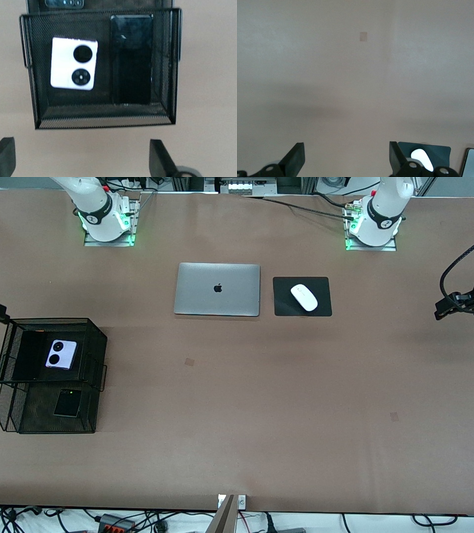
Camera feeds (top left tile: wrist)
tool-frame up/down offset to the pale-lilac flip phone located at [73, 64] - Up: 2.8 cm
the pale-lilac flip phone located at [73, 64] L/R - Left
the pale-lilac flip phone located at [73, 64] distance to camera - 38.2 cm
